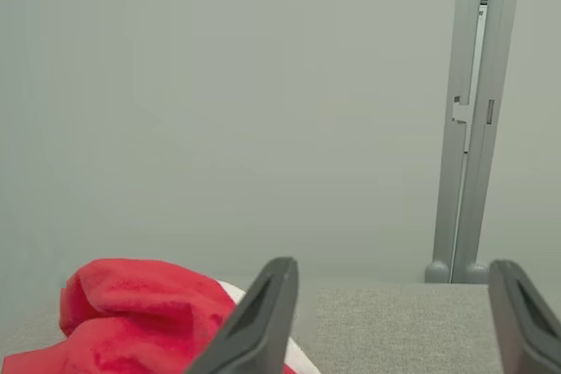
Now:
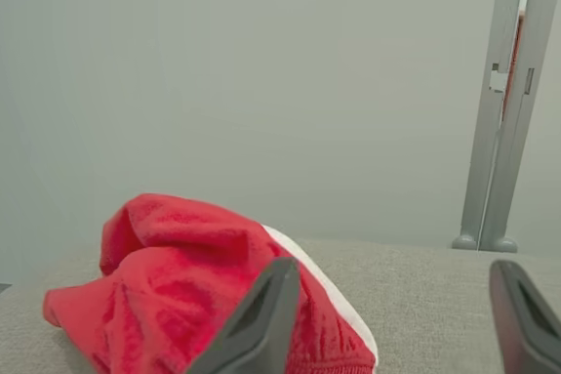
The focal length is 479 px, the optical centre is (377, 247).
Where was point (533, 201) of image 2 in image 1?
[501, 227]
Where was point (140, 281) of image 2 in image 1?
[86, 360]
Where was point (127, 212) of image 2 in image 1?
[79, 279]
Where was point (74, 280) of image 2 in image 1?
[35, 341]
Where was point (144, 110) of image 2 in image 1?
[111, 154]
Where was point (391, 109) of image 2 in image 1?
[357, 144]
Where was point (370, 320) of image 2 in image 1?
[333, 368]
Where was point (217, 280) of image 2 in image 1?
[162, 355]
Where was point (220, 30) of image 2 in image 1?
[183, 74]
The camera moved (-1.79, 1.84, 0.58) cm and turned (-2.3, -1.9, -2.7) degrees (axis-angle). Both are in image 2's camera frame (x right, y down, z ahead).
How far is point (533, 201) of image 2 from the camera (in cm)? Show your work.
Same point in image 1: (501, 227)
Lens distortion: small
Corrected for the turn = (501, 227) rotated by (2.3, 1.9, 2.7) degrees = (520, 214)
Parallax in x = 520 - 533 = -13 px
Pixels from centre = 520 - 377 = 143 px
Depth = (focal length * move right - pixels from centre * move ahead) / parallax = (479 * (-1.79) - 143 * 0.58) / (-13) = (-857.41 - 82.94) / (-13) = -940.35 / (-13) = 72.3 cm
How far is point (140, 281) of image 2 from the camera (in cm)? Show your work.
Same point in image 1: (86, 360)
Lens distortion: small
Corrected for the turn = (86, 360) rotated by (2.3, 1.9, 2.7) degrees = (105, 325)
Parallax in y = 325 - 281 = 44 px
Pixels from centre = 325 - 247 = 78 px
Depth = (focal length * move down - pixels from centre * move ahead) / parallax = (479 * 1.84 - 78 * 0.58) / 44 = (881.36 - 45.24) / 44 = 836.12 / 44 = 19.0 cm
